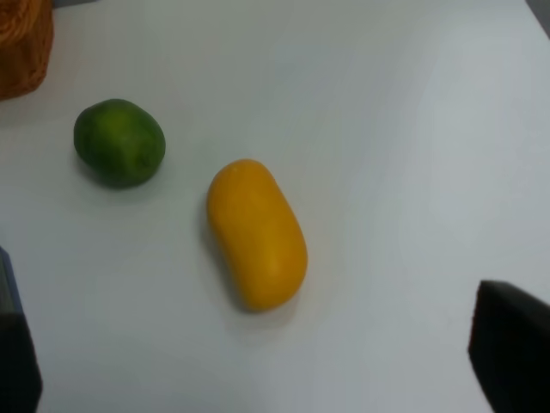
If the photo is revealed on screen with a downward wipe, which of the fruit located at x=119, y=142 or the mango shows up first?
the fruit
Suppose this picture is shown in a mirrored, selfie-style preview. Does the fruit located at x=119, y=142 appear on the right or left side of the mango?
right
